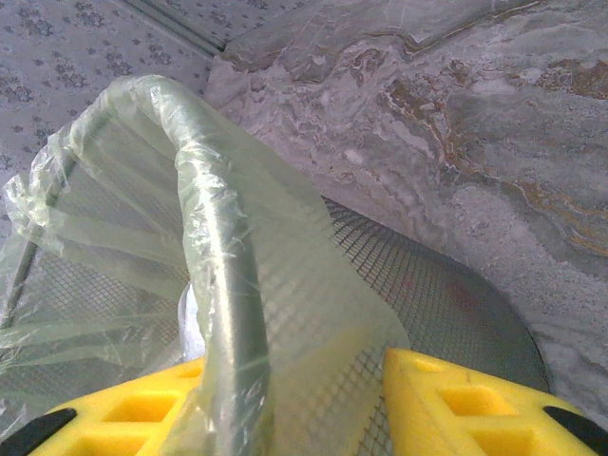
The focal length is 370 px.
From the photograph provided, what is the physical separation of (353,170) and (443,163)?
0.354 ft

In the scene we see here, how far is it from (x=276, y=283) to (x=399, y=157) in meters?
0.342

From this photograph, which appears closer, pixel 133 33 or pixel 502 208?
pixel 502 208

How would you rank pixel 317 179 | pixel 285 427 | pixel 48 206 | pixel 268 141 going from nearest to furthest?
pixel 285 427 < pixel 48 206 < pixel 317 179 < pixel 268 141

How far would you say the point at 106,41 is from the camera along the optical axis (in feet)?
2.196

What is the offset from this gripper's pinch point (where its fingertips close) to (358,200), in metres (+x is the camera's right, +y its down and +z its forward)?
(0.058, -0.066, 0.321)

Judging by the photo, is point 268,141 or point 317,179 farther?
point 268,141

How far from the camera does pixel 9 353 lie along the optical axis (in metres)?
0.224

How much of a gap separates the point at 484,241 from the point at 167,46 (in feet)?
2.355

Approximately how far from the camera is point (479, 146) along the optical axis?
33.0 cm

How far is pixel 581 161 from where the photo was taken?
272 millimetres

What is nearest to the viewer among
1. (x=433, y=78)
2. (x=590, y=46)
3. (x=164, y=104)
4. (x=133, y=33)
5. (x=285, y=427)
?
(x=285, y=427)

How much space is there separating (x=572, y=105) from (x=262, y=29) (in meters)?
0.534

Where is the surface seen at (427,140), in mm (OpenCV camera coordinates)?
(122, -88, 370)

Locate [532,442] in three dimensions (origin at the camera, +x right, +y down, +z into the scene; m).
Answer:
(0.036, 0.034, 0.058)

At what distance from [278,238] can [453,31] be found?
391 mm

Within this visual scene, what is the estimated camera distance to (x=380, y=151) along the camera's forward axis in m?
0.408

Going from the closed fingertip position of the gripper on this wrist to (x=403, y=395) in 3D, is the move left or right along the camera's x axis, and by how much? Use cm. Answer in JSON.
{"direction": "right", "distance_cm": 1.9}

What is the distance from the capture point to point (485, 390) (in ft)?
0.229

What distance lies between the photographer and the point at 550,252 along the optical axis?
10.78 inches

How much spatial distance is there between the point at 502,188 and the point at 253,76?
0.478 m

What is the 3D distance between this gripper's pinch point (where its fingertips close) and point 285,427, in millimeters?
29

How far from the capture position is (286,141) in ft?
1.749

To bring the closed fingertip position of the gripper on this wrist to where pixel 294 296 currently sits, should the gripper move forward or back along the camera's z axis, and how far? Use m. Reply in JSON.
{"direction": "back", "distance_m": 0.017}

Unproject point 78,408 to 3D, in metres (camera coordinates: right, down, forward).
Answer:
(-0.040, 0.032, 0.064)

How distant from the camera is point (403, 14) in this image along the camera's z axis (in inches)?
16.91

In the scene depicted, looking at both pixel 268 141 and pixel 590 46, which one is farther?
pixel 268 141
